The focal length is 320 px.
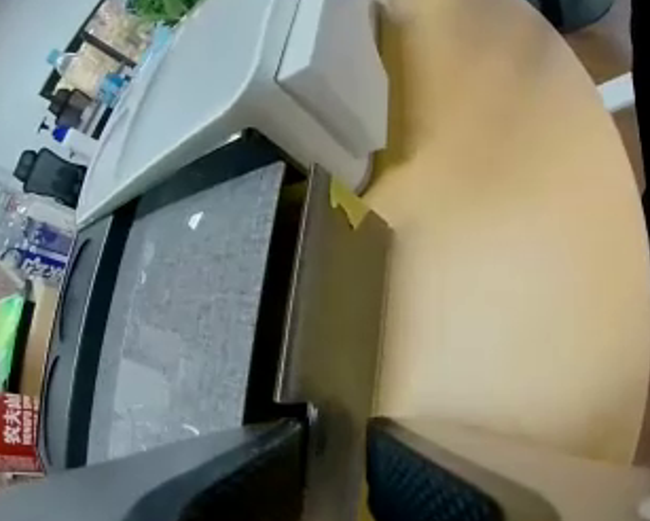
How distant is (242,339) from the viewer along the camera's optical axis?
11.2 centimetres

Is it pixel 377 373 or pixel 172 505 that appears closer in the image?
pixel 172 505

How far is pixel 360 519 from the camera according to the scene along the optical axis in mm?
113

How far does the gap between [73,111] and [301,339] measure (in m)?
3.375

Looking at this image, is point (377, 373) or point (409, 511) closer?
point (409, 511)

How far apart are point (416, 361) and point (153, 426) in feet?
0.374

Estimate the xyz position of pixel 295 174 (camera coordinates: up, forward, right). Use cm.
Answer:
(3.4, 12.2, -1.2)

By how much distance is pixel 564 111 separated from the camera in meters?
0.104

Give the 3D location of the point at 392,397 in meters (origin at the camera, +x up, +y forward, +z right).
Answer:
(-0.053, 0.116, 0.026)

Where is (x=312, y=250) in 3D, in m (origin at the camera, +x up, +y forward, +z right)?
(0.003, 0.116, -0.005)

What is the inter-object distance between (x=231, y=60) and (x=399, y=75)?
9.2 cm

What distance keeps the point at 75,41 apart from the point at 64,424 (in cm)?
363.5

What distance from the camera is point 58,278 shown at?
1.124 feet

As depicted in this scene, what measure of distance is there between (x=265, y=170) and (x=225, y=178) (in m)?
0.024

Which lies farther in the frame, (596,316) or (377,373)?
(377,373)

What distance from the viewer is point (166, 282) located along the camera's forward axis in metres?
0.139

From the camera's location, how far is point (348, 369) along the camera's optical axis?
11.6cm

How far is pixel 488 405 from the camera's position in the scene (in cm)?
9.6

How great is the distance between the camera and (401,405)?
4.47 inches

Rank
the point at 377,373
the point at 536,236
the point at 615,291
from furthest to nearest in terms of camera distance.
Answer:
the point at 377,373
the point at 536,236
the point at 615,291

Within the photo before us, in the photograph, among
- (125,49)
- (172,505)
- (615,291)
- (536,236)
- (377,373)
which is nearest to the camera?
(172,505)

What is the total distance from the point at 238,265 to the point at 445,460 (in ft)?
0.294

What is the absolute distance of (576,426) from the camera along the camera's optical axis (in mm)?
78
